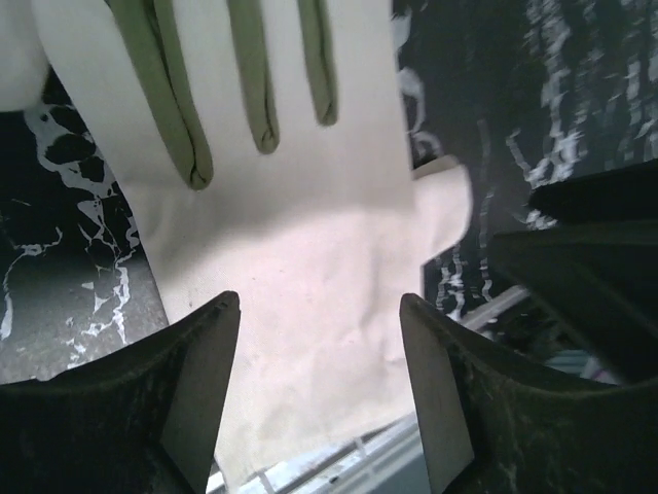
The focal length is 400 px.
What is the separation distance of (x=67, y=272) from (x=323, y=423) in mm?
167

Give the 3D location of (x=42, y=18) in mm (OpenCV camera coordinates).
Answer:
(-102, -85, 146)

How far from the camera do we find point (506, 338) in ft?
1.076

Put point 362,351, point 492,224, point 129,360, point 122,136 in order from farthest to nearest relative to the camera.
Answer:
point 492,224, point 362,351, point 122,136, point 129,360

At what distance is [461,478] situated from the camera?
8.6cm

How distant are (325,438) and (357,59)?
8.82 inches

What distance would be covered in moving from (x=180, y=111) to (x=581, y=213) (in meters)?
0.190

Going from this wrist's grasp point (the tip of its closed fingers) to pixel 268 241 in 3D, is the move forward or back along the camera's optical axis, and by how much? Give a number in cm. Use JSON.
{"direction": "forward", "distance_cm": 6.1}

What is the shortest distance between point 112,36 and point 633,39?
1.257 ft

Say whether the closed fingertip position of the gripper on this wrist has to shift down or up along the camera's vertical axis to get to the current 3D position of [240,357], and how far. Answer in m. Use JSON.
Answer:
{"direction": "down", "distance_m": 0.038}

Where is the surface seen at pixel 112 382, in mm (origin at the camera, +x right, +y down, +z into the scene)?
(-34, 22, 66)

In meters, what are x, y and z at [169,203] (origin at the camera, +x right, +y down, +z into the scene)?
(-0.069, -0.022, 0.183)

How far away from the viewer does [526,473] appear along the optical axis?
0.063 meters

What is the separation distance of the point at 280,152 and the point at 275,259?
55mm

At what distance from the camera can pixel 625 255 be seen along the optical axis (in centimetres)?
13.4

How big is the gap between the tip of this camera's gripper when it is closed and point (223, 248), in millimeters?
73

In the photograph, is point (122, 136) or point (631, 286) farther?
point (122, 136)

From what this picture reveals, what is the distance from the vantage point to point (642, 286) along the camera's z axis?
0.440ft

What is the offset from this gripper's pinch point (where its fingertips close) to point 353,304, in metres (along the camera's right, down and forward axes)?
(0.020, 0.013, 0.089)

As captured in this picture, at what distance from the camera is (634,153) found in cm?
36.5

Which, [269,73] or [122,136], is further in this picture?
[269,73]

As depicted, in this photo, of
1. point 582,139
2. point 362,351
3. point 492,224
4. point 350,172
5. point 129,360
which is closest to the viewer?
point 129,360

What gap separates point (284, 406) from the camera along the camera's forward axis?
22.9cm

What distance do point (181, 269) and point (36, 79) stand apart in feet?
0.308

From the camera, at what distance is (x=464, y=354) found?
0.088 metres

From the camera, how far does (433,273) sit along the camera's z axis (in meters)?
0.277
